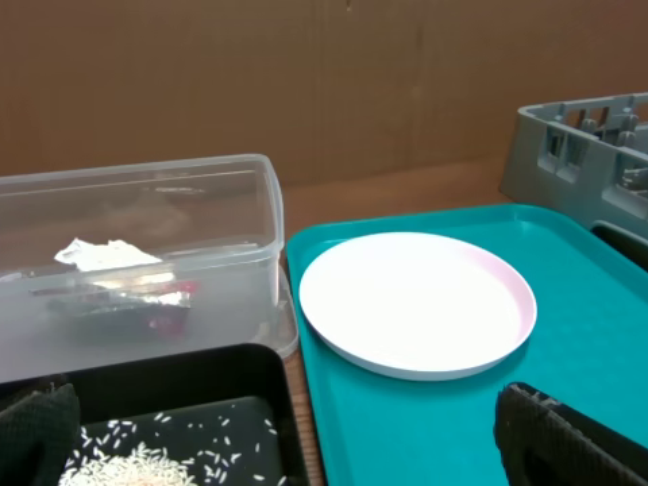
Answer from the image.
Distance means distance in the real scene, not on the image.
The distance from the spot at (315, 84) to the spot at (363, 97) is 7.2 cm.
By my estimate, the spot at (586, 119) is 58.0 cm from the camera.
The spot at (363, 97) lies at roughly 60.0 cm from the camera.
